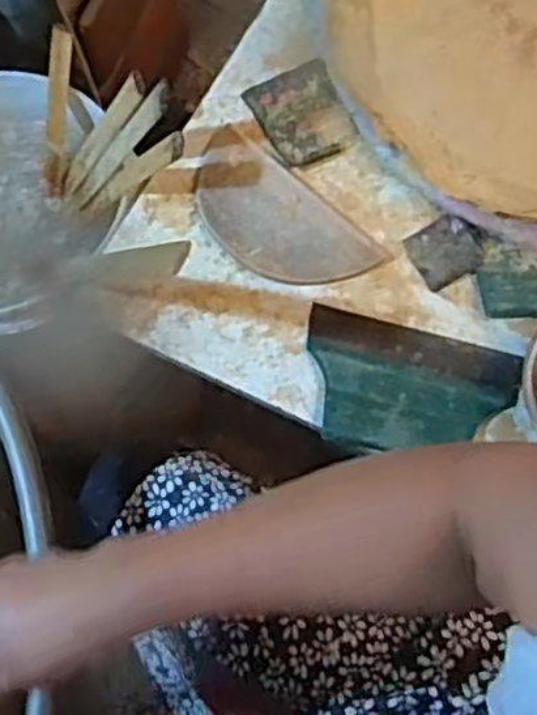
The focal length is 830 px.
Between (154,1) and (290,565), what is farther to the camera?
(154,1)

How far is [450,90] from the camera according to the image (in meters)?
0.806

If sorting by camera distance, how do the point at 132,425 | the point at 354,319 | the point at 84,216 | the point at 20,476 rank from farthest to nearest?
the point at 132,425 → the point at 84,216 → the point at 354,319 → the point at 20,476

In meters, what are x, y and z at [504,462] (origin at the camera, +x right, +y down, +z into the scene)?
(0.109, 0.048, 0.380)

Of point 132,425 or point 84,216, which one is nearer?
point 84,216

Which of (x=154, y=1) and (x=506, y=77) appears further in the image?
(x=154, y=1)

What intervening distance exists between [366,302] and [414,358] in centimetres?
7.1

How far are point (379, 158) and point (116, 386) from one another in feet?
1.618

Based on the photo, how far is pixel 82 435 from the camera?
43.46 inches

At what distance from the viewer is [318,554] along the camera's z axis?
0.406 meters

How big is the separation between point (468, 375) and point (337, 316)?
0.130m

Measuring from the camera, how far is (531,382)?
27.34 inches

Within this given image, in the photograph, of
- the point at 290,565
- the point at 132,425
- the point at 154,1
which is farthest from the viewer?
the point at 154,1

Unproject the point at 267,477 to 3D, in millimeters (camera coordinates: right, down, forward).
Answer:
(-1, 171, 1208)

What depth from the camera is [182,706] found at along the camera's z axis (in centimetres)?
68.0

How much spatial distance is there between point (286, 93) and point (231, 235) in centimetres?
18.0

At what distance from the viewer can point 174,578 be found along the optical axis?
41.8 centimetres

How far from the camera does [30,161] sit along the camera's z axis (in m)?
0.923

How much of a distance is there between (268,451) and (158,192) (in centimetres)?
49.3

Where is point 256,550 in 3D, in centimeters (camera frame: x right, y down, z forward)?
(-0.5, 9.4, 41.3)

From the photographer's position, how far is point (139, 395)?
1.136 m

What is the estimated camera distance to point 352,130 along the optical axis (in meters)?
0.832

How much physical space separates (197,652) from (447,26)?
2.093 feet
